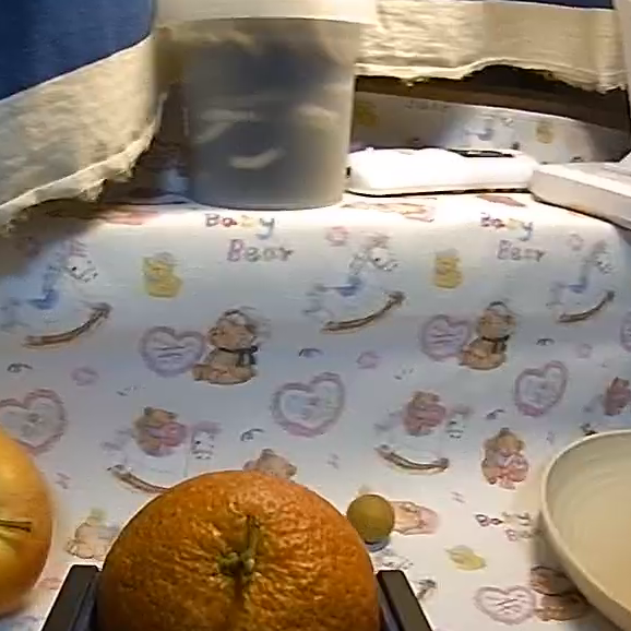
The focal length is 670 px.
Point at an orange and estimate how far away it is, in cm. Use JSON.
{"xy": [236, 615], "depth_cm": 9.3}
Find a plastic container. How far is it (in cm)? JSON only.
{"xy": [266, 48], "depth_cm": 25.8}
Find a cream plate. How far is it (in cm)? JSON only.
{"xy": [624, 497], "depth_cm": 31.8}
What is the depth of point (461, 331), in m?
0.319
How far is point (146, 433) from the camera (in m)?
0.315
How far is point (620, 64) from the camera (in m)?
0.324
